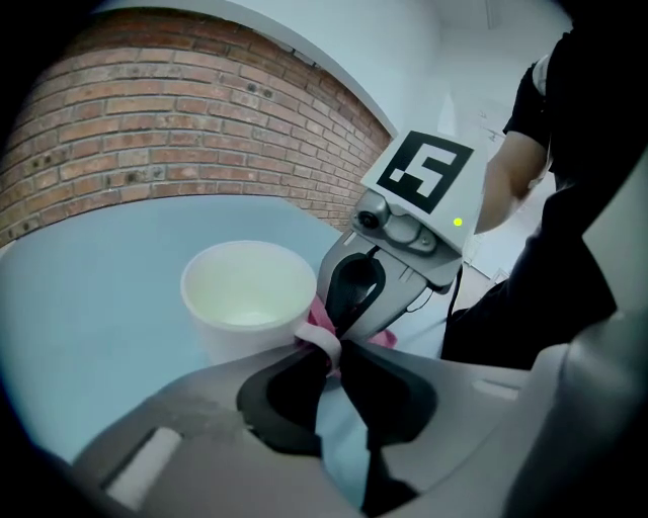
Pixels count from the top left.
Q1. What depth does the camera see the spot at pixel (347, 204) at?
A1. 113.1 cm

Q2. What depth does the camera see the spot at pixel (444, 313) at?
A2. 27.4 cm

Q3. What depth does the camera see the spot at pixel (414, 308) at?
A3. 26.2 cm

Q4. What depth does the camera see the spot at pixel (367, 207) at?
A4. 10.5 cm

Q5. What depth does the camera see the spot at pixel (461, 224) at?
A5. 6.6 cm

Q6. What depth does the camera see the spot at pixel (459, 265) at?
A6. 8.5 cm

